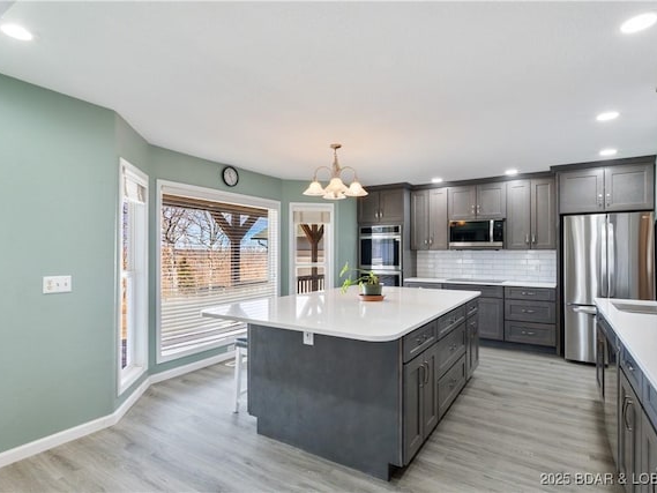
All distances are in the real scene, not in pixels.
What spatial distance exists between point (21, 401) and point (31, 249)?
97cm

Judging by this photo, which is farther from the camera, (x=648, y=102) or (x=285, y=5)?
(x=648, y=102)

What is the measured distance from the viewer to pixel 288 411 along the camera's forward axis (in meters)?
2.45

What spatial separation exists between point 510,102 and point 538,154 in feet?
5.58

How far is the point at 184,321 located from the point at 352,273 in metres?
2.69

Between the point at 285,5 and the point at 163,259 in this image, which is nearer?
the point at 285,5

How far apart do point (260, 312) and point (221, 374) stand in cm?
185

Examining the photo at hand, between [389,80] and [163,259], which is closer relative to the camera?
[389,80]

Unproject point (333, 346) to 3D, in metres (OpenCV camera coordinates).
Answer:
(0.03, 0.64, 2.26)

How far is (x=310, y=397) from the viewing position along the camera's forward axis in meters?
2.35

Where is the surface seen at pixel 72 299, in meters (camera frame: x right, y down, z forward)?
(-1.81, 0.38, 2.56)

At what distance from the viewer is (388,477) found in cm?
207

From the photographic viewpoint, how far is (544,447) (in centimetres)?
240

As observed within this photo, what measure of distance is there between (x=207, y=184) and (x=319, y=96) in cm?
223

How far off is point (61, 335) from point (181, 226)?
173cm

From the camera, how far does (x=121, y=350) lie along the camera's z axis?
3221 mm

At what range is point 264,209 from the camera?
5.06 m

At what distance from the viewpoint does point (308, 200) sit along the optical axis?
5414 millimetres

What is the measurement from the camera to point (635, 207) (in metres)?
4.02

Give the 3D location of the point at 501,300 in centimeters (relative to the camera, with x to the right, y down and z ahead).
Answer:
(234, 73, 475)

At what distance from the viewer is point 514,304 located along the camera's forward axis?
468 centimetres

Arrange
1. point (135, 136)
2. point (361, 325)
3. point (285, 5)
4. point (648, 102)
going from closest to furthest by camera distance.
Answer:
point (285, 5)
point (361, 325)
point (648, 102)
point (135, 136)

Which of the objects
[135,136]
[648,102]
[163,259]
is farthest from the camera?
[163,259]
